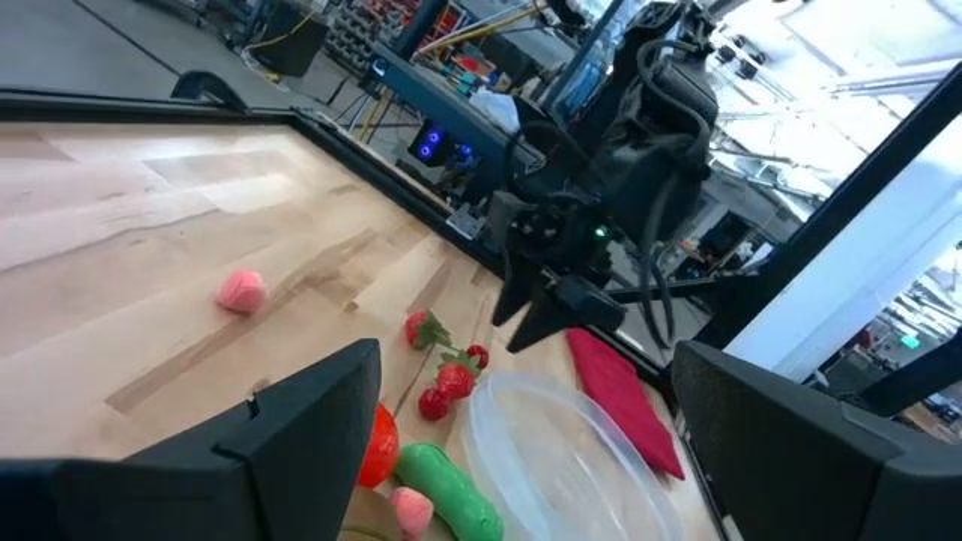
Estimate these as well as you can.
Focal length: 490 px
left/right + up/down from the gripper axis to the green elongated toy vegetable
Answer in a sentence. Translate 5.1 cm to the left and 18.1 cm down.
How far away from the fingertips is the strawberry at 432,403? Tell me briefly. 31.8 cm.
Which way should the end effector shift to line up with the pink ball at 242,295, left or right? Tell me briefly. My answer: left.
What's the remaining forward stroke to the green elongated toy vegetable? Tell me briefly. The green elongated toy vegetable: 16.7 cm.
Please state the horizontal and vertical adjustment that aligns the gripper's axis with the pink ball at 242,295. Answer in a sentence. The in-plane displacement from the gripper axis to the pink ball at 242,295 amounts to 19.7 cm to the left and 8.5 cm down.
